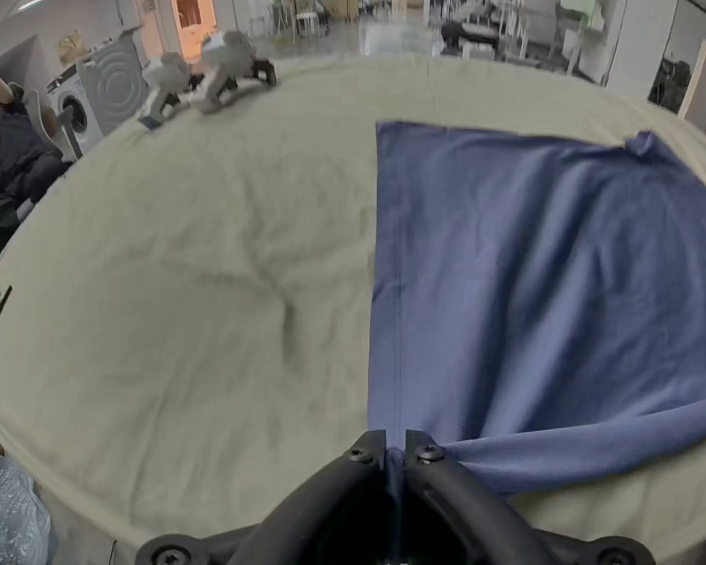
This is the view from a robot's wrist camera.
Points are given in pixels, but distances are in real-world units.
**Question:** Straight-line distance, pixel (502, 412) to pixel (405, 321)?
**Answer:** 8.8 cm

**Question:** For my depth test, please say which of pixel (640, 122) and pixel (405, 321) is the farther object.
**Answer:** Pixel (640, 122)

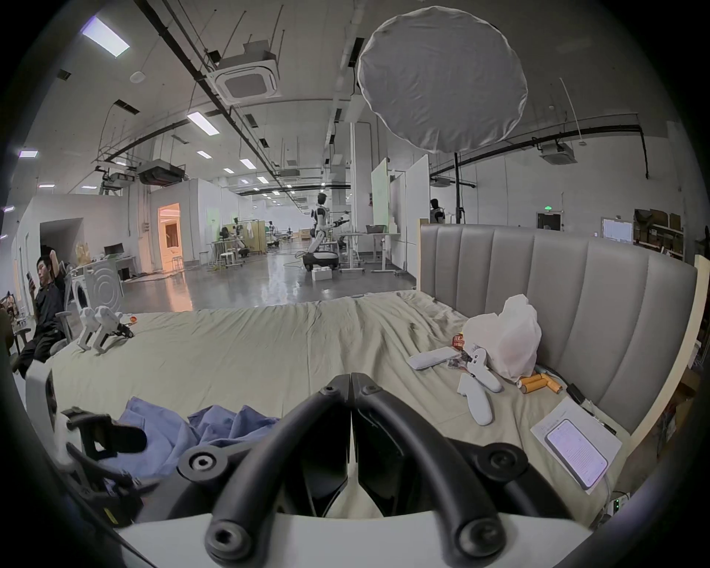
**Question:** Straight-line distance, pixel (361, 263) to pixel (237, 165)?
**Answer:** 601.4 cm

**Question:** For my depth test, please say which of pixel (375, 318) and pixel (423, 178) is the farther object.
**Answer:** Pixel (423, 178)

